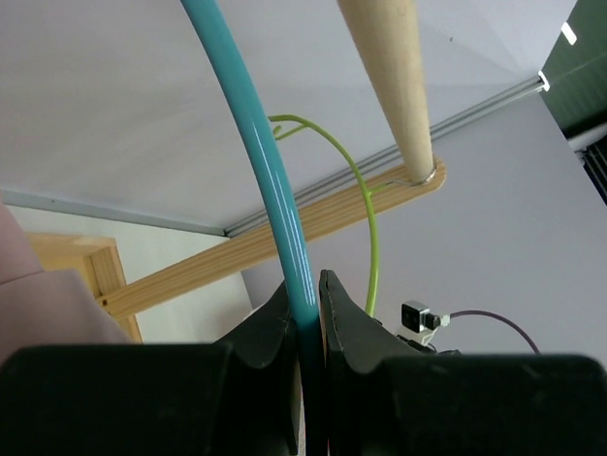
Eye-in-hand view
Input: From the viewpoint of this shot, is pixel x=591, y=152 under 400 centimetres away? Yes or no?
Output: Yes
Input: In this picture, how far from the camera is the rail located at x=387, y=84? I need it in centimeters.
Output: 18.1
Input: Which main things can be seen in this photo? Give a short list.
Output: Black gripper fingers, blue curved tube, green curved piece, wooden bar and rod, pink fabric, small camera-like device with a cable
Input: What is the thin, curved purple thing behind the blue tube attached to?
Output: It's lime green, not purple; it meets the wooden bar.
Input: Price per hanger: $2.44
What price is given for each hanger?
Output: $2.44
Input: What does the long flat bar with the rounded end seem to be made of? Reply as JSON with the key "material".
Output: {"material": "wood"}
Input: how far away is pixel x=442, y=309 from the camera in this shot
I need it in centimeters.
Output: 96.5
Input: Range to pixel x=590, y=71? I need it in centimeters.
Output: 201.6
